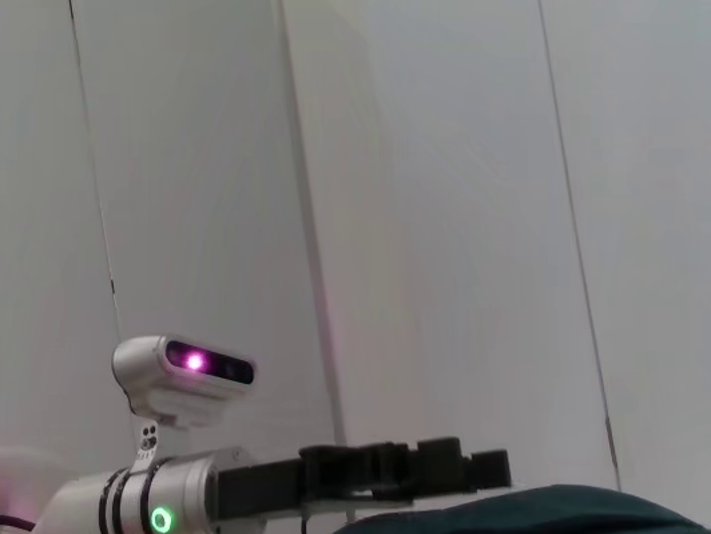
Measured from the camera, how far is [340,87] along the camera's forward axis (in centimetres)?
116.8

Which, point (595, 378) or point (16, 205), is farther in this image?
point (16, 205)

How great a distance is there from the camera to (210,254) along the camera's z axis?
1382mm

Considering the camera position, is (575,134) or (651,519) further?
(575,134)

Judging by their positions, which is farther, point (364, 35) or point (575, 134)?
point (364, 35)

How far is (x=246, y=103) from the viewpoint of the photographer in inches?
54.61

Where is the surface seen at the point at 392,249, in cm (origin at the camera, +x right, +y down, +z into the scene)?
(5.0, -2.3, 109.1)

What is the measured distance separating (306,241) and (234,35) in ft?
1.209

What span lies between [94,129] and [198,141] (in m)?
0.171

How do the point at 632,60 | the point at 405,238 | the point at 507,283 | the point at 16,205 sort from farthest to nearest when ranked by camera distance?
the point at 16,205 → the point at 405,238 → the point at 507,283 → the point at 632,60

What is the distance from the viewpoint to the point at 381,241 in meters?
1.119

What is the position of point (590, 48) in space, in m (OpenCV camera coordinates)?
(0.190, -0.176, 0.669)

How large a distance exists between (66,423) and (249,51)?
27.55 inches

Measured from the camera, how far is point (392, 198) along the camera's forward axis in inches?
41.79

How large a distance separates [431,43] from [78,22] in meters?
0.723

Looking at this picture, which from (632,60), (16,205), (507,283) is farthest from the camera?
(16,205)

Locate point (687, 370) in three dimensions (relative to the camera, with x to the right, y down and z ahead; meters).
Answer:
(0.258, 0.080, 0.637)

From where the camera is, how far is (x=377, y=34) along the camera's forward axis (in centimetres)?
102.4

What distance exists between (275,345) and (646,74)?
0.909 m

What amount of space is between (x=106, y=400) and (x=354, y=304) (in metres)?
0.464

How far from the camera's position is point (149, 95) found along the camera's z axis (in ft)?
4.481

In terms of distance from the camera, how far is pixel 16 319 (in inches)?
52.66

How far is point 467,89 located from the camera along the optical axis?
84.7 centimetres
